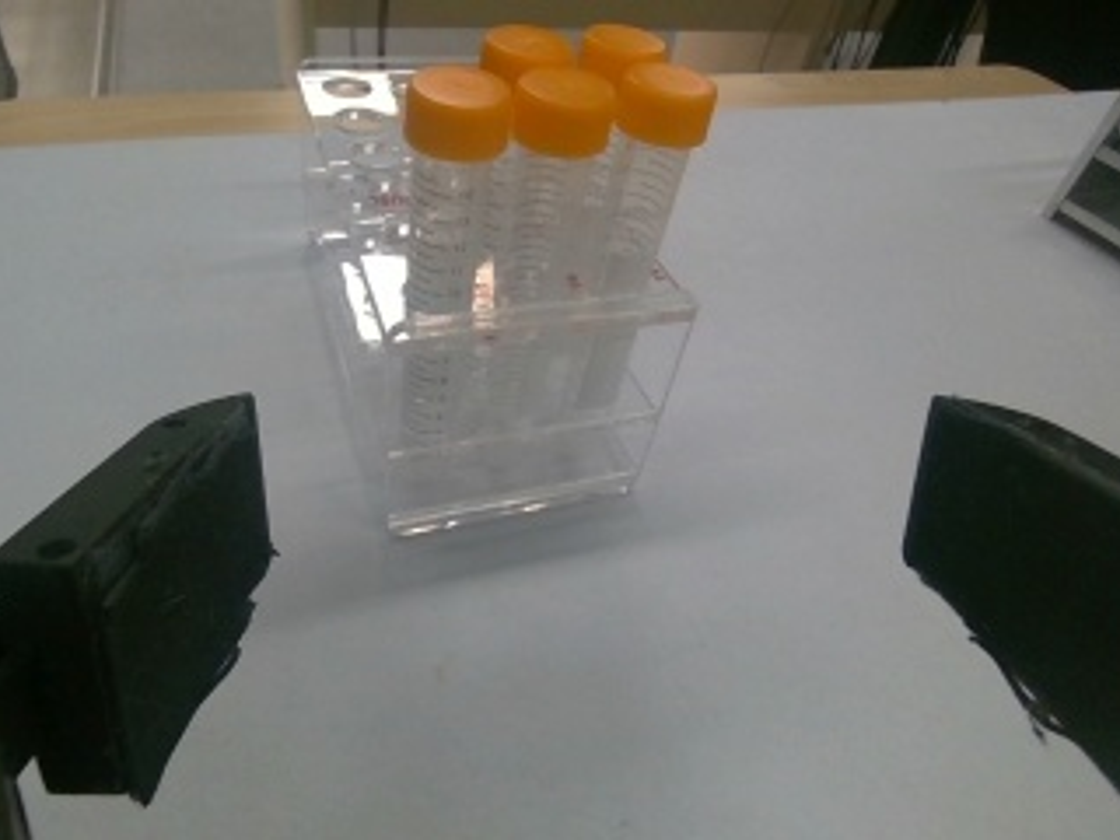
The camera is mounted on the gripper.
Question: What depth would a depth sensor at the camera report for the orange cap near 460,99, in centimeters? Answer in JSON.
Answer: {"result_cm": 14.5}

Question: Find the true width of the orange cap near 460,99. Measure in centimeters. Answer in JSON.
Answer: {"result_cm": 2.0}

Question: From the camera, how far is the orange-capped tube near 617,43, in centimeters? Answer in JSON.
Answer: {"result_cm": 17.6}

